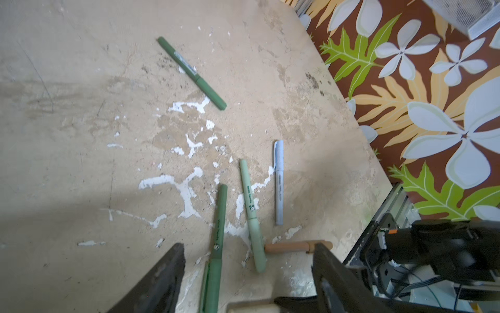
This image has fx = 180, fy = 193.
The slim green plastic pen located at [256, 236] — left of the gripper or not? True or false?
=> false
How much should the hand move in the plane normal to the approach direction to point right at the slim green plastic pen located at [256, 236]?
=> 1.1 cm right / 10.2 cm down
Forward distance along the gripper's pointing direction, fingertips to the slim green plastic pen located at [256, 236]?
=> 9.7 cm
